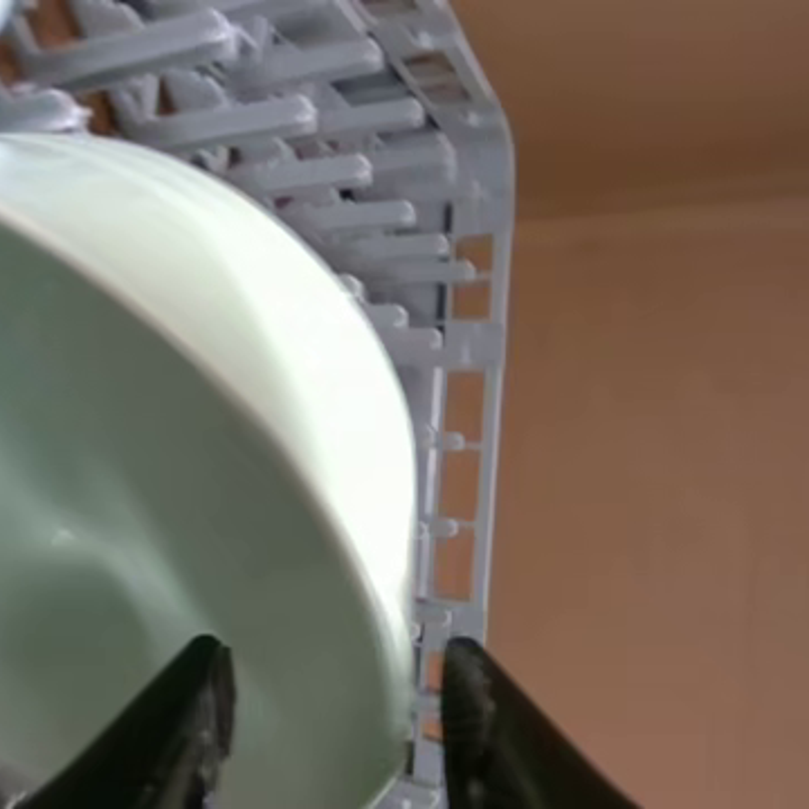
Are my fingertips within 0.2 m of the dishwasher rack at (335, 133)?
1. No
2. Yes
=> 1
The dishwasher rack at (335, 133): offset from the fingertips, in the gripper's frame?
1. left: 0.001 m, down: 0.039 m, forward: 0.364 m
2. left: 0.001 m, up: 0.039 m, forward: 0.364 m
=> 2
